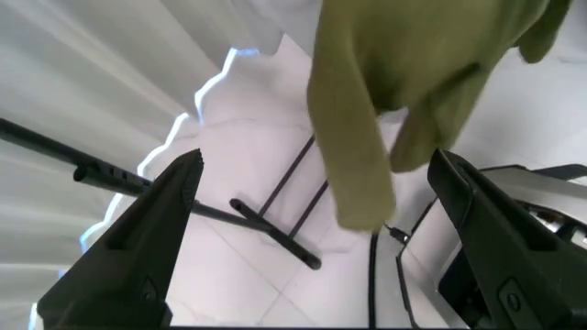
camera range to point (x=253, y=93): 131.2 centimeters
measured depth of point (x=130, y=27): 97.6 centimeters
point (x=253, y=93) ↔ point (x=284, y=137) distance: 28.0 centimeters
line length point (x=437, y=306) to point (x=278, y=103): 91.5 centimeters
